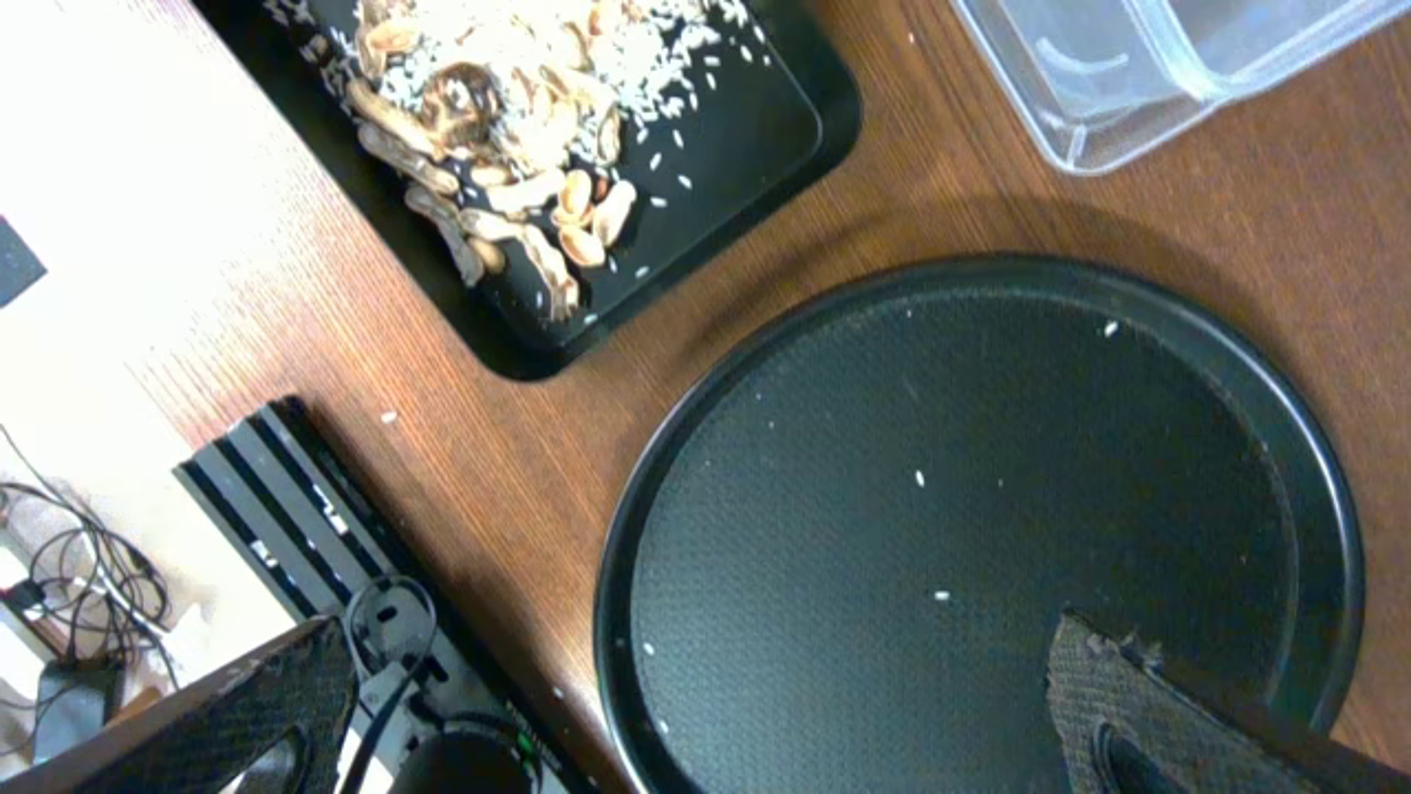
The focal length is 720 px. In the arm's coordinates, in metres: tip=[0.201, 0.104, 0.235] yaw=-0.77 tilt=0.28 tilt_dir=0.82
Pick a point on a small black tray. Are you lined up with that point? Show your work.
Small black tray: pixel (770, 133)
Going straight down, the gripper lands at: (712, 383)
Offset right in the picture ≈ 0.024 m
Offset up in the picture ≈ 0.111 m
Picture right, in the arm's axes = (cos(yaw), sin(yaw)) = (cos(-0.77), sin(-0.77)) = (0.718, -0.696)
Picture up, in the arm's axes = (-sin(yaw), cos(yaw)) = (0.696, 0.718)
Move = offset right * picture right + offset up * picture up = 0.024 * (0.718, -0.696) + 0.111 * (0.696, 0.718) = (0.094, 0.063) m
Target = tip + move = (0.201, 0.104) + (0.094, 0.063) = (0.295, 0.167) m
Length of the move = sqrt(0.094^2 + 0.063^2) = 0.113 m
Lined up (within 0.02 m)? 0.113 >= 0.02, so no
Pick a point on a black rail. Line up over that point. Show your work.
Black rail: pixel (331, 550)
Going straight down, the gripper lands at: (712, 383)
Offset right in the picture ≈ -0.183 m
Offset up in the picture ≈ -0.083 m
Picture right, in the arm's axes = (cos(yaw), sin(yaw)) = (cos(-0.77), sin(-0.77)) = (0.718, -0.696)
Picture up, in the arm's axes = (-sin(yaw), cos(yaw)) = (0.696, 0.718)
Move = offset right * picture right + offset up * picture up = -0.183 * (0.718, -0.696) + (-0.083) * (0.696, 0.718) = (-0.189, 0.068) m
Target = tip + move = (0.201, 0.104) + (-0.189, 0.068) = (0.012, 0.172) m
Length of the move = sqrt((-0.189)^2 + 0.068^2) = 0.201 m
Lined up already (within 0.02 m)? 0.201 >= 0.02, so no
